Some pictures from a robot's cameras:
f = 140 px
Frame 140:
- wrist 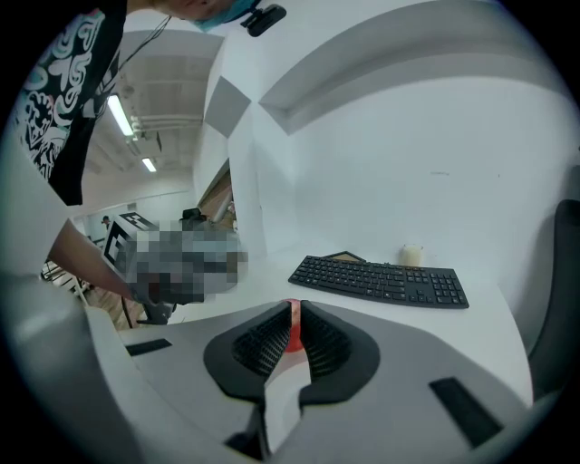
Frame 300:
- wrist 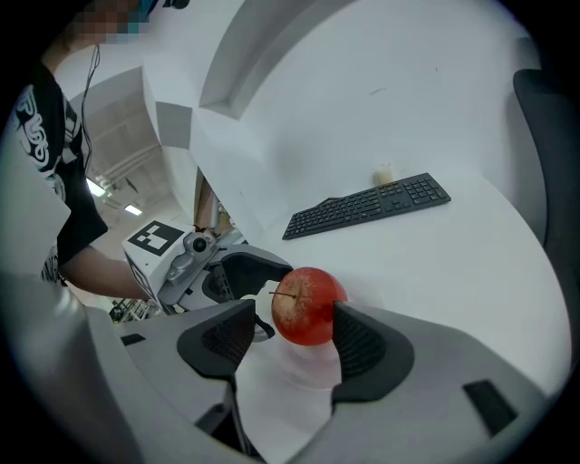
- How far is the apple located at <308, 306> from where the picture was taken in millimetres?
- 100 millimetres.
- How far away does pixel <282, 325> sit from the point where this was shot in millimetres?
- 105 millimetres.
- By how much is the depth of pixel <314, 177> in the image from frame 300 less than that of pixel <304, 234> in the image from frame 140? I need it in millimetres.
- 152 millimetres.
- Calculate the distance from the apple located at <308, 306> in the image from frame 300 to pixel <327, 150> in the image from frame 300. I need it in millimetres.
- 507 millimetres.
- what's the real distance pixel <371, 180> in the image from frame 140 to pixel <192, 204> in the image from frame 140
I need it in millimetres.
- 6303 millimetres.
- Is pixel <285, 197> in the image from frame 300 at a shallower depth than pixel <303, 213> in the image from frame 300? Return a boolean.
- False
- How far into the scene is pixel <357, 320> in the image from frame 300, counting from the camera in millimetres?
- 63 millimetres.
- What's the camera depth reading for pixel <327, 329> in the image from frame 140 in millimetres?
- 71 millimetres.
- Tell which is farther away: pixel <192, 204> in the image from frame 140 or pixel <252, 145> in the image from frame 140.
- Pixel <192, 204> in the image from frame 140.
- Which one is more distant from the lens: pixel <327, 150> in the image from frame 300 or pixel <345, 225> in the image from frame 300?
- Pixel <327, 150> in the image from frame 300.
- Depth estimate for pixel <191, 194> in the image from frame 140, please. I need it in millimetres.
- 4767 millimetres.
